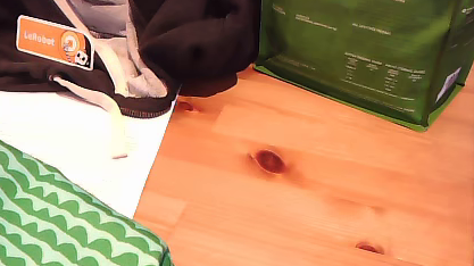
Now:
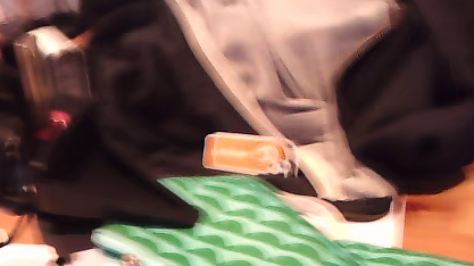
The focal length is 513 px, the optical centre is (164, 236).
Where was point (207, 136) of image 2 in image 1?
[19, 18]
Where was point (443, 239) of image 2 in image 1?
[201, 137]
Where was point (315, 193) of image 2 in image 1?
[107, 89]
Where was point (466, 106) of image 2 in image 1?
[231, 21]
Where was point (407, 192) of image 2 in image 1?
[182, 94]
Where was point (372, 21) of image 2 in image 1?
out of view
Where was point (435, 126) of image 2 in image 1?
[203, 38]
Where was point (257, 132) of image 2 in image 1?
[60, 21]
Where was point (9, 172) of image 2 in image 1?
out of view
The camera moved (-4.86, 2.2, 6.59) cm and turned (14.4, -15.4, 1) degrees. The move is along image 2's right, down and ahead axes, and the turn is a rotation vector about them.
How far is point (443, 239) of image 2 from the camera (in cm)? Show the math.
Match in image 1: (201, 137)
Lens distortion: small
Corrected for the turn = (201, 137) rotated by (-14.4, 15.4, -1) degrees = (344, 264)
Disparity in x = 344 − 443 = -99 px
Pixels from centre = 344 − 164 = 180 px
Depth = (focal length × move right − pixels from centre × move ahead) / disparity = (513 × (-4.86) − 180 × 6.59) / (-99) = (-2493.18 − 1186.2) / (-99) = -3679.38 / (-99) = 37.2 cm
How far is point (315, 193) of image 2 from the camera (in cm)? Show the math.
Match in image 1: (107, 89)
Lens distortion: small
Corrected for the turn = (107, 89) rotated by (-14.4, 15.4, -1) degrees = (245, 222)
Disparity in x = 245 − 315 = -70 px
Pixels from centre = 245 − 164 = 81 px
Depth = (focal length × move right − pixels from centre × move ahead) / disparity = (513 × (-4.86) − 81 × 6.59) / (-70) = (-2493.18 − 533.79) / (-70) = -3026.97 / (-70) = 43.2 cm
